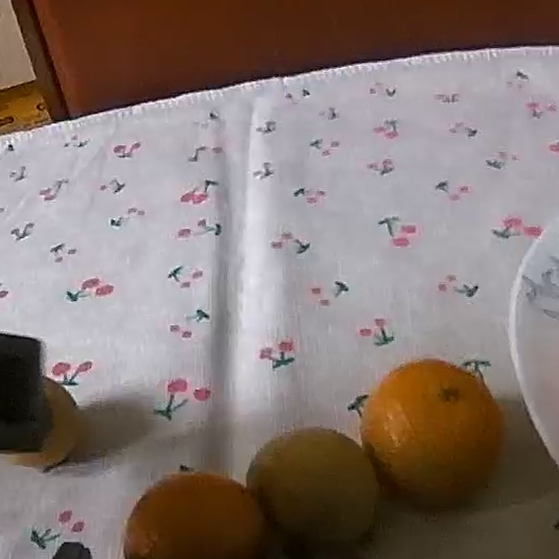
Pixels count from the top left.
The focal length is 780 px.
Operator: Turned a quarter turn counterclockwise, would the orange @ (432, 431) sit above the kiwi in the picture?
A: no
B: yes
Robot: B
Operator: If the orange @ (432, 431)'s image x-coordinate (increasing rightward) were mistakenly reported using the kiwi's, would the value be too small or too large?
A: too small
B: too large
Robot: A
